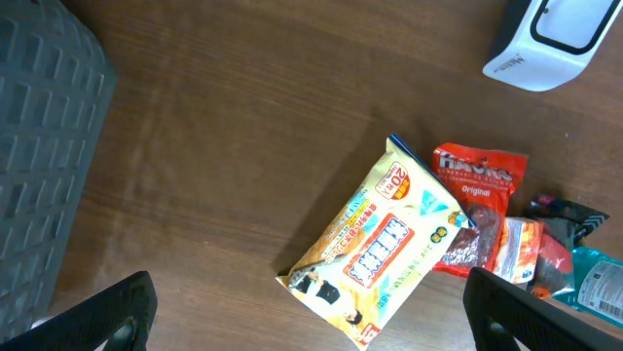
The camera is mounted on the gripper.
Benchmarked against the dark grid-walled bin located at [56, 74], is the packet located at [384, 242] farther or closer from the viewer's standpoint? farther
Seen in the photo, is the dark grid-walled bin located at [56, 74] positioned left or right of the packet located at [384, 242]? left
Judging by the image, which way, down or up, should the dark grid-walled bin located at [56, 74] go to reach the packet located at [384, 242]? down
